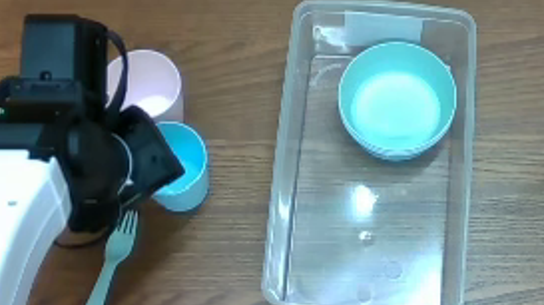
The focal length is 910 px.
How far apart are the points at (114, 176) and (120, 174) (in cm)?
1.0
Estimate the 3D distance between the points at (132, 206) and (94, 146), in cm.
15.6
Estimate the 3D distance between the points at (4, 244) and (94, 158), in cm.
12.2
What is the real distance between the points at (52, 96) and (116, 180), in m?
0.096
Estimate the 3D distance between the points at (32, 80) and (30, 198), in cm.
13.5
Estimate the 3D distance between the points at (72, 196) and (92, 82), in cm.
10.9
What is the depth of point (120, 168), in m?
0.700
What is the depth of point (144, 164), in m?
0.743
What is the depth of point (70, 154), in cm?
57.7
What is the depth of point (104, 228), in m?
0.768
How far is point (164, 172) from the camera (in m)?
0.740
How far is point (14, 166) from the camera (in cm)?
53.5
